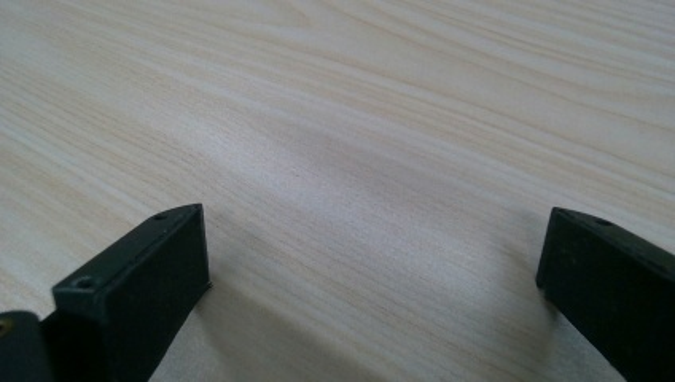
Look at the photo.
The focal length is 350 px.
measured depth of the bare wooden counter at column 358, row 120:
4.7 inches
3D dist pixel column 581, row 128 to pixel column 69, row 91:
7.3 inches
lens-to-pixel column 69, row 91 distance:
5.0 inches
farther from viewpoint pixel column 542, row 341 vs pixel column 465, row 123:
Pixel column 465, row 123
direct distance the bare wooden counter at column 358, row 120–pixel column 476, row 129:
1.6 inches
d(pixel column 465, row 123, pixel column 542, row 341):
2.7 inches
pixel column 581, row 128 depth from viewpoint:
4.6 inches
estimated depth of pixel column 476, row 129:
4.6 inches
